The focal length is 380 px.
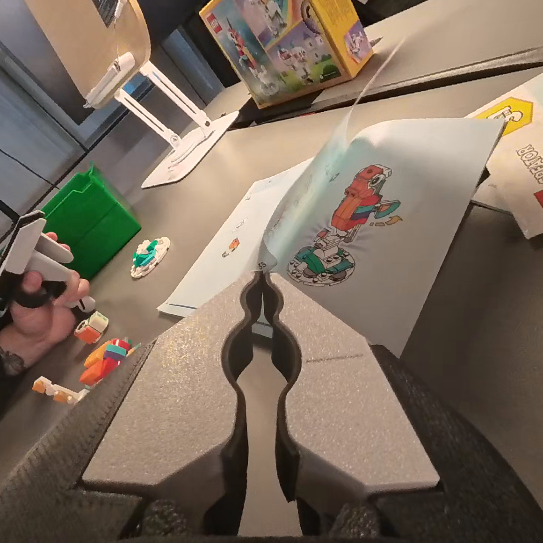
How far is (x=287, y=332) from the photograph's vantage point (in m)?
0.100

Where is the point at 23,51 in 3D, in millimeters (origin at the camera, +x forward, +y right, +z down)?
(1369, -855, -751)

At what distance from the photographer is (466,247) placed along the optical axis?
0.616ft

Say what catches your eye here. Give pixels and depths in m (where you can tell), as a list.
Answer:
- white stand (175, 135)
- open instruction booklet (388, 228): 0.219 m

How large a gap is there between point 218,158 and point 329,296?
0.417 m

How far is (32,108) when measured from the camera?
8.529 ft

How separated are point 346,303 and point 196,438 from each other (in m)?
0.143

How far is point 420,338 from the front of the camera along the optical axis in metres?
0.168

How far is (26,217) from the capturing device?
0.356 metres

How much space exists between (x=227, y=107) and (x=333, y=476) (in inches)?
31.02

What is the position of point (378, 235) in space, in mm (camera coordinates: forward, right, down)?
(219, 61, -19)

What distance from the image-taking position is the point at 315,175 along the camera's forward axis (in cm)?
25.4

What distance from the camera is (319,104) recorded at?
453 millimetres

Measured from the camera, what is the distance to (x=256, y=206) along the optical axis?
364 mm

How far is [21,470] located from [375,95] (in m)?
0.394
